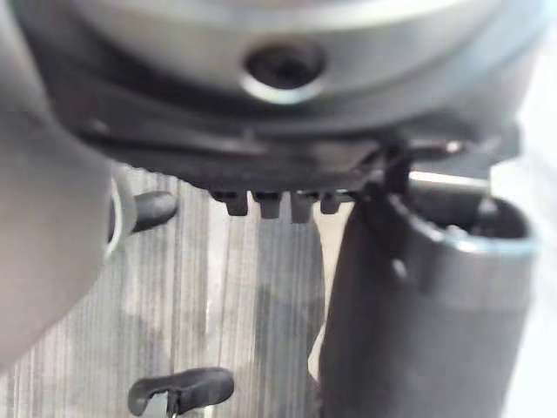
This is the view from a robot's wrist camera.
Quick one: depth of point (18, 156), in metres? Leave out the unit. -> 0.096
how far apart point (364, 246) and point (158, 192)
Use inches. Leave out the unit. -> 22.0
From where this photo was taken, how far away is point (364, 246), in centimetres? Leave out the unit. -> 6.0
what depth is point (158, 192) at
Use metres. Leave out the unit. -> 0.533
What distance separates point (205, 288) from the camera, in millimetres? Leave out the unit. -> 565
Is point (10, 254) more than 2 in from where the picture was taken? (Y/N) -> Y
